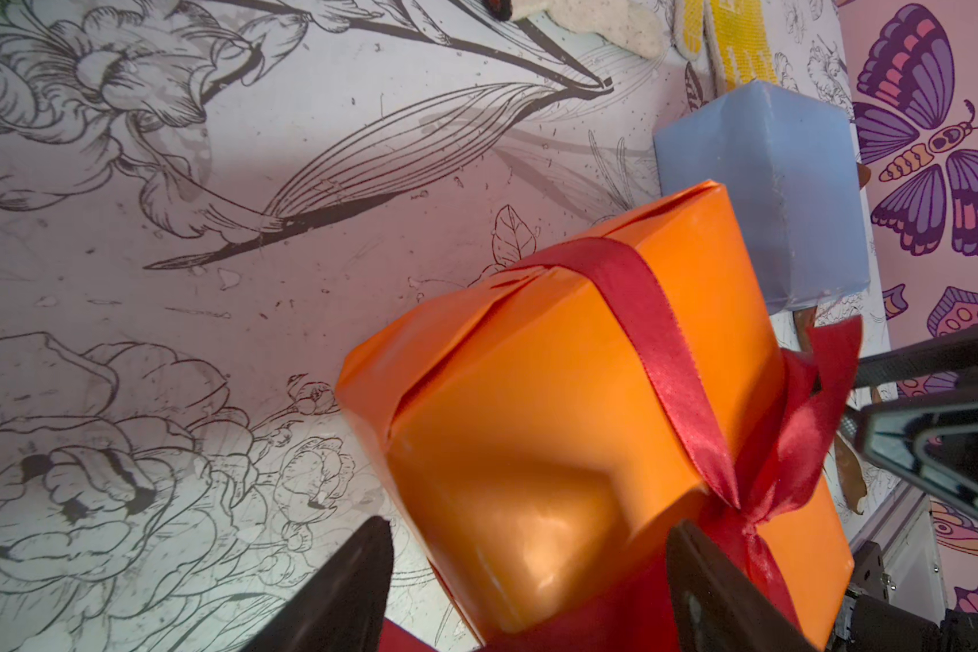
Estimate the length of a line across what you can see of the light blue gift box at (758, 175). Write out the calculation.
True size ≈ 13.0 cm
Edge pixels: (741, 86), (785, 309)
Size in the image = √((785 − 741)² + (309 − 86)²) = 227 px
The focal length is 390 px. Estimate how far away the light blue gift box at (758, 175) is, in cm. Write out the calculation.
Depth = focal length × true size / size in the image = 390 × 13.0 / 227 = 22.3 cm
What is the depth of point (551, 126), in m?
0.244
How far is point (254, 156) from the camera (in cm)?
16.0
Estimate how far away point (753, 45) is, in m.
0.379
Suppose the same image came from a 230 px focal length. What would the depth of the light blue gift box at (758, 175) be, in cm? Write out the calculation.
Depth = focal length × true size / size in the image = 230 × 13.0 / 227 = 13.2 cm
